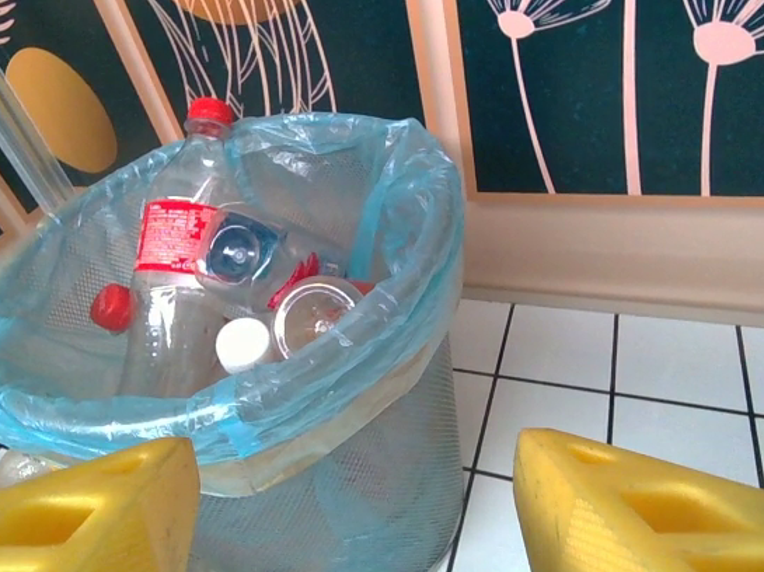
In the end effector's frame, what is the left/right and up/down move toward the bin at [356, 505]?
right: 0.2 in, down: 6.7 in
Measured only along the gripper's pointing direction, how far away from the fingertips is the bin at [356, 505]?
5.2 in
